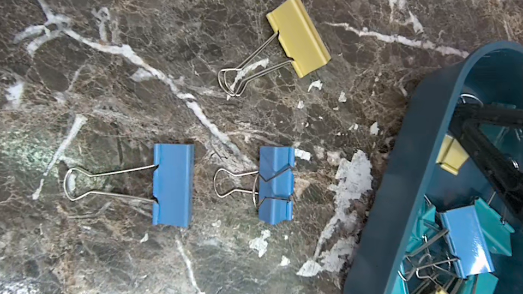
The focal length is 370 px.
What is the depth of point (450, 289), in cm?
30.1
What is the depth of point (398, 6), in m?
0.31
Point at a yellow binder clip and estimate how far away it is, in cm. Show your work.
Location: (295, 33)
Endpoints: (218, 79), (314, 27)
Apparent size = sqrt((314 - 218)^2 + (79 - 27)^2) = 109 px
Physical size ≈ 7.7 cm
Distance from the camera = focal length * physical size / apparent size = 370 * 7.7 / 109 = 26.1 cm
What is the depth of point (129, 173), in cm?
24.5
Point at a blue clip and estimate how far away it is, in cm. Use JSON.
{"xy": [175, 156], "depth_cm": 24.1}
